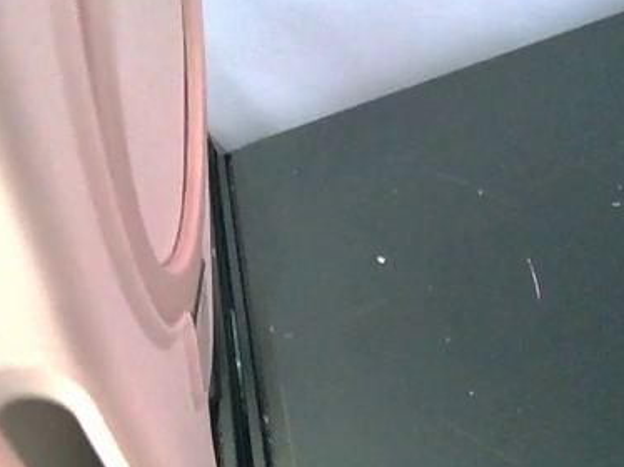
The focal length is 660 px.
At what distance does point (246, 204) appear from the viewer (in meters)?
0.695

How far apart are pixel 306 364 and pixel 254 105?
0.400m

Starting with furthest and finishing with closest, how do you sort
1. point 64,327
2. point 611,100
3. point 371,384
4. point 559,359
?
point 611,100 → point 371,384 → point 559,359 → point 64,327

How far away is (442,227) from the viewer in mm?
587

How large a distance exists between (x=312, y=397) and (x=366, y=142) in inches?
12.38

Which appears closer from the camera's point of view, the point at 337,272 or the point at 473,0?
the point at 337,272

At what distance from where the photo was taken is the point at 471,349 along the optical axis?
48.8cm

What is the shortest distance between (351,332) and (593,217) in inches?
8.77

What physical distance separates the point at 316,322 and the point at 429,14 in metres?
0.420

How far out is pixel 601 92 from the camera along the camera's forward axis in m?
0.655

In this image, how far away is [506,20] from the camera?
79.6 cm

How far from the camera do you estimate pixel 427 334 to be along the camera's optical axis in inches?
20.00

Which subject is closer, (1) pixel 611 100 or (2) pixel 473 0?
(1) pixel 611 100

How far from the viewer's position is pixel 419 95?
29.26 inches

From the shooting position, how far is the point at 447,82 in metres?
0.747

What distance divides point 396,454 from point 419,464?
18 mm

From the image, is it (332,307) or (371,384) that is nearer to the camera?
(371,384)

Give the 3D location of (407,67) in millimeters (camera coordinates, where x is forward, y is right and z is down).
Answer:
(816, 117, -201)

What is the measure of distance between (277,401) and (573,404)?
0.710ft

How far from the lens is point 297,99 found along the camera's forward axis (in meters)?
0.819

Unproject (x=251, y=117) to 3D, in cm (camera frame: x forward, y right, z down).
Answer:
(82.7, -7.6, -14.3)

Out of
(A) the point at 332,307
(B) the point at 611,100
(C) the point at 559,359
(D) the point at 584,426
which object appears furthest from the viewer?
(B) the point at 611,100

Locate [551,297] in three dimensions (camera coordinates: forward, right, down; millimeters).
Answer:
(500, 184, 50)
